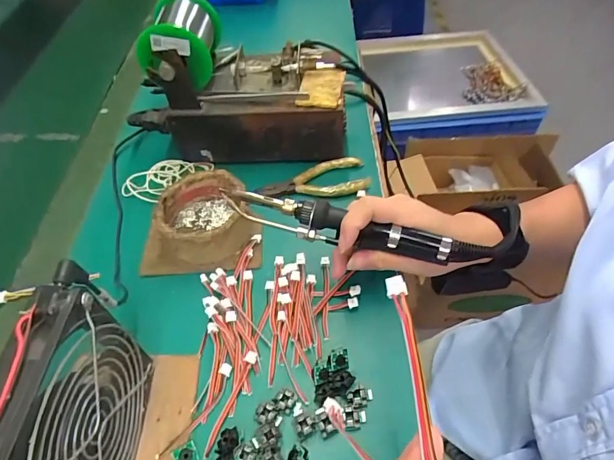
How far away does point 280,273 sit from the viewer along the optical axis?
36.3cm

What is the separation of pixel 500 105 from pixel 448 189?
0.936ft

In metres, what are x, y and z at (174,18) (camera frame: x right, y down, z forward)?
(-0.140, -0.224, 0.430)

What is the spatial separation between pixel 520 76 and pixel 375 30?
0.704 m

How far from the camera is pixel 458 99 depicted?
1.345m

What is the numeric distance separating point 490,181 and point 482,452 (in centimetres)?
83.0

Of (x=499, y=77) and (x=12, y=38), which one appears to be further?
(x=499, y=77)

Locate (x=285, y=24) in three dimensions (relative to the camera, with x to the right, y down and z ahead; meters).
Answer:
(-0.048, -0.456, 0.899)

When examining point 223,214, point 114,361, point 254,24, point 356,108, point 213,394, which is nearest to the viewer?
point 114,361

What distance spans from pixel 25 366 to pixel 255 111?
0.944 ft

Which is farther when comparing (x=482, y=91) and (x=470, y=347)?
(x=482, y=91)

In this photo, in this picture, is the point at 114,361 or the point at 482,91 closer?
the point at 114,361

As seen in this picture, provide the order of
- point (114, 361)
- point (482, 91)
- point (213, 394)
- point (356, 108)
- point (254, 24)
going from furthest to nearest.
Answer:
point (482, 91) → point (254, 24) → point (356, 108) → point (213, 394) → point (114, 361)

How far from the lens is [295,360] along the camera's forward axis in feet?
1.027

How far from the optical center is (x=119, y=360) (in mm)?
256

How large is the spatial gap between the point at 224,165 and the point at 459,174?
2.557 ft

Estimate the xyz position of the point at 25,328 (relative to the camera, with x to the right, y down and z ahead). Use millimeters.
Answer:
(-142, 49, 206)

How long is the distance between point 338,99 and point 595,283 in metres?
0.263

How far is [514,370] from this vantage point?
0.394 metres

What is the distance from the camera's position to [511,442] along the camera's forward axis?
354 mm

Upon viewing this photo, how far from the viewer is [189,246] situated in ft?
1.144

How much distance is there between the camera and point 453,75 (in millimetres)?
1342

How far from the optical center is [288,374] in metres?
0.307
